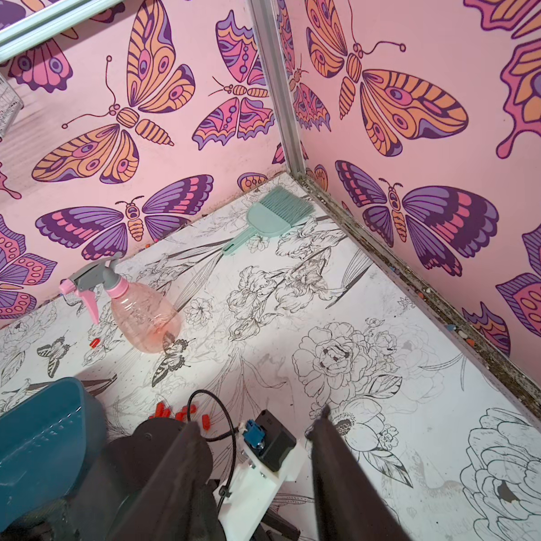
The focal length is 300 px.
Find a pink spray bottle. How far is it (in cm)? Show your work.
Location: (149, 320)
Opposite edges: (78, 270), (172, 343)
Size in the image = √((172 − 78)² + (343 − 270)²) = 119 px
True size ≈ 18.0 cm
Distance = focal length × true size ÷ size in the image = 300 × 18.0 ÷ 119 = 45.4 cm
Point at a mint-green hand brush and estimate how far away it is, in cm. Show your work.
Location: (281, 209)
Opposite edges: (223, 252), (297, 197)
Size in the image = √((297 − 223)² + (252 − 197)²) = 92 px
True size ≈ 18.8 cm
Distance = focal length × true size ÷ size in the image = 300 × 18.8 ÷ 92 = 61.3 cm
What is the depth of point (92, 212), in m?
0.66
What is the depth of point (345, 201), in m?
0.62
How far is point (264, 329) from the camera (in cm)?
47.5
